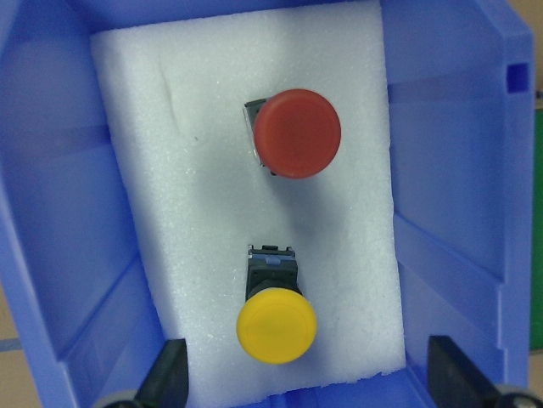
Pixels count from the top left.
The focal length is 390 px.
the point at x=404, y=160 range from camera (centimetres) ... 23.4
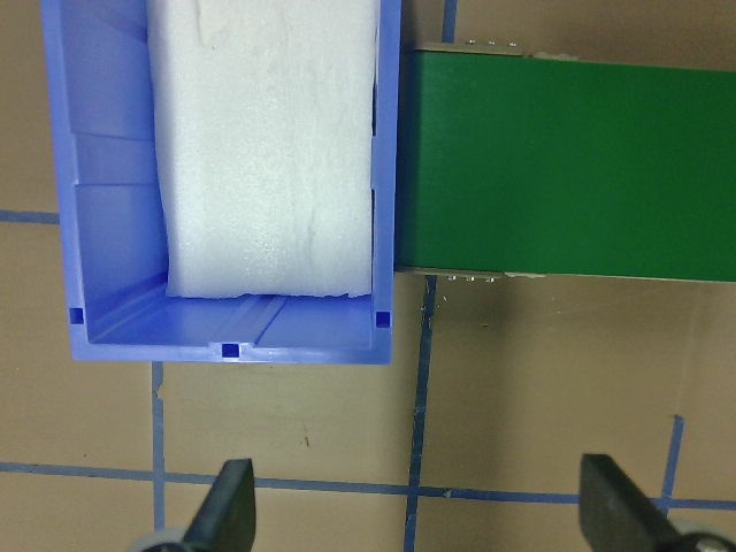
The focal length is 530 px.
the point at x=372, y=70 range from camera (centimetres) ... 40.2
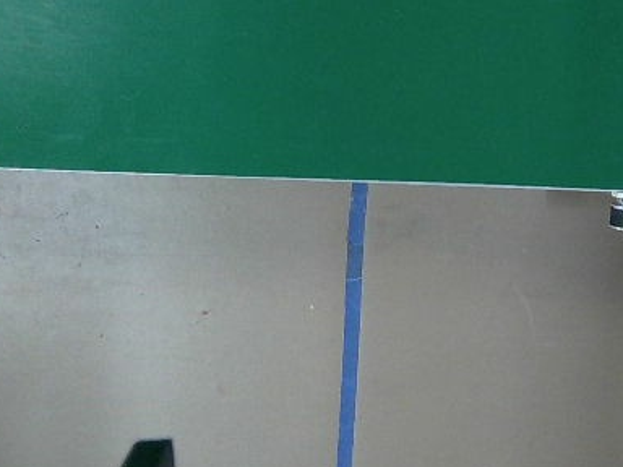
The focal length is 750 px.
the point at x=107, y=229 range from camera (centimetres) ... 47.5
